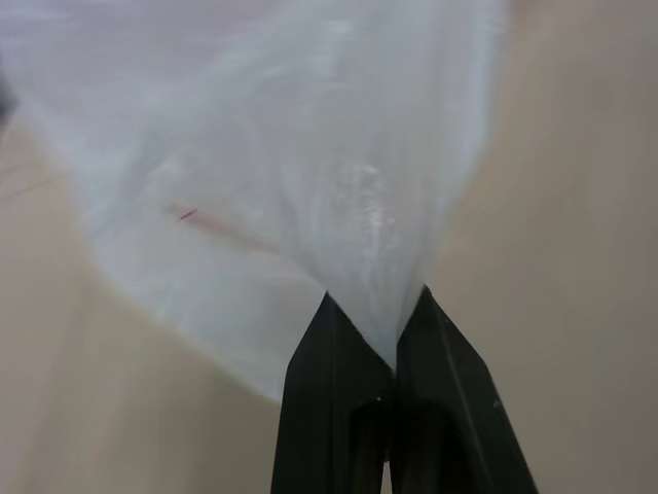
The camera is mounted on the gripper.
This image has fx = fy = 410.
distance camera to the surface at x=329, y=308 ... 0.071 meters
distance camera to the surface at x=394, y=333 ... 0.066 meters
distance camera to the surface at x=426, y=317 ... 0.067 meters
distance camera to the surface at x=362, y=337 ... 0.065 meters
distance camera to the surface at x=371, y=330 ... 0.066 meters
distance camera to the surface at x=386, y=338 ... 0.065 meters
